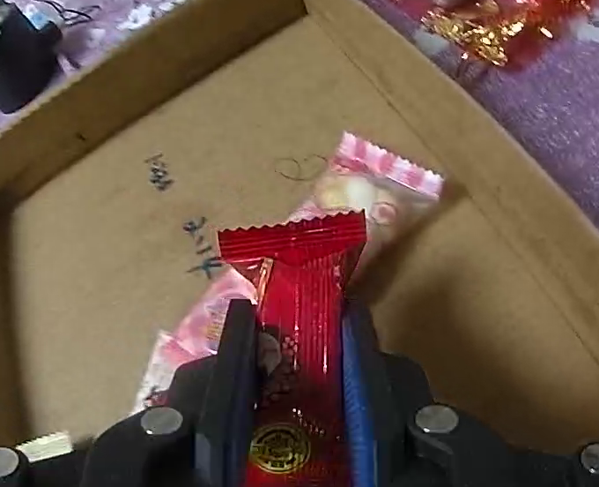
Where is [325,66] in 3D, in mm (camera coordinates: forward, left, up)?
(225, -11, 76)

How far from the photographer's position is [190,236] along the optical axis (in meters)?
0.207

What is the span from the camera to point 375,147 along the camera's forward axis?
178 millimetres

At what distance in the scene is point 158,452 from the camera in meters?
0.074

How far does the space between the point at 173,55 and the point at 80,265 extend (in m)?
0.105

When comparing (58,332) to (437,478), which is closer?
(437,478)

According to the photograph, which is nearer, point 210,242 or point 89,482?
point 89,482

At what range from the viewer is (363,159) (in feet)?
0.588

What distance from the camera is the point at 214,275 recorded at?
19.4 cm

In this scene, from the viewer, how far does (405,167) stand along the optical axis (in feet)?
0.563

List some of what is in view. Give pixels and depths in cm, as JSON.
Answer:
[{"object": "pink packet", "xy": [374, 189], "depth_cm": 17.1}, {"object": "gold emblem", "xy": [280, 448], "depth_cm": 10.9}]

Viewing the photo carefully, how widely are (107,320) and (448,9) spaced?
0.190 m

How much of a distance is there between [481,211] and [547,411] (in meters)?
0.068

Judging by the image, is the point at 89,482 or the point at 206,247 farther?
the point at 206,247

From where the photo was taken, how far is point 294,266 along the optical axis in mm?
123

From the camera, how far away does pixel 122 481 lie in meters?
0.066

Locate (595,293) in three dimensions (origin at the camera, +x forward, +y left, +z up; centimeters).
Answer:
(12.5, -7.6, -1.5)

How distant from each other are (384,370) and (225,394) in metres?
0.028
